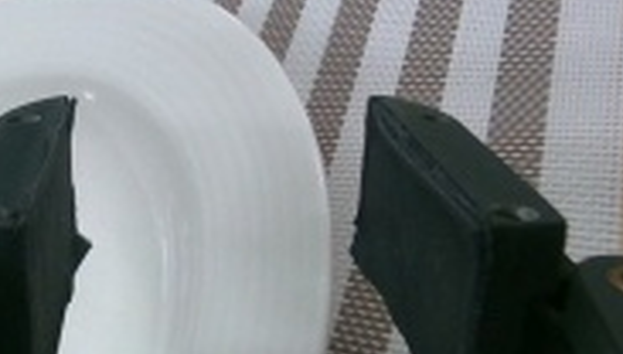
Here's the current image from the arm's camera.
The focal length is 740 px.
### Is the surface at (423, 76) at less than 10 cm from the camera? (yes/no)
no

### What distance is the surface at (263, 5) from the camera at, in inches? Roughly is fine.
9 in, roughly.

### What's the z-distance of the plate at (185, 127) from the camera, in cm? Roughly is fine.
16 cm from the camera.

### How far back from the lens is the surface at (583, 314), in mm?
Around 74 mm.

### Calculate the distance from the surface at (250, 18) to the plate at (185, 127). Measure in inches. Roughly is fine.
Somewhere around 3 in.

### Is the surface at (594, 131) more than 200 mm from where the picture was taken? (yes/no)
no

